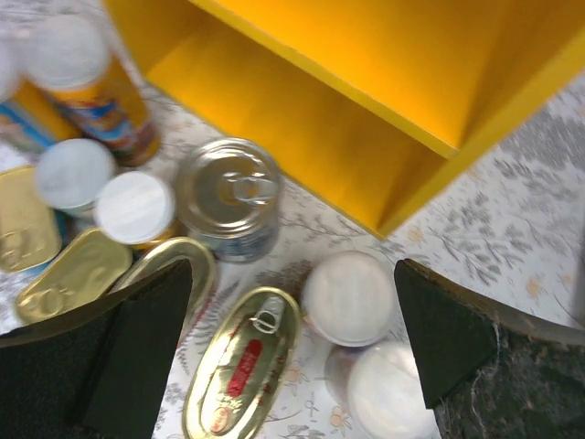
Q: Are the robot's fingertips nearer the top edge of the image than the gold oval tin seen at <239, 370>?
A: Yes.
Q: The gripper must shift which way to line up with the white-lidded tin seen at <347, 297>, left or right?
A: Going by the photo, right.
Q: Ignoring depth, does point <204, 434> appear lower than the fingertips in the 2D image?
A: Yes.
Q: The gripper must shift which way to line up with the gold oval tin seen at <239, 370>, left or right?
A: Going by the photo, left.
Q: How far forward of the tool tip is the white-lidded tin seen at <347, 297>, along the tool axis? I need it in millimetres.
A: Around 39 millimetres forward.
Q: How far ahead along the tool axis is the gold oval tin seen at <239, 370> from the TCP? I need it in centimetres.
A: Roughly 1.8 centimetres.
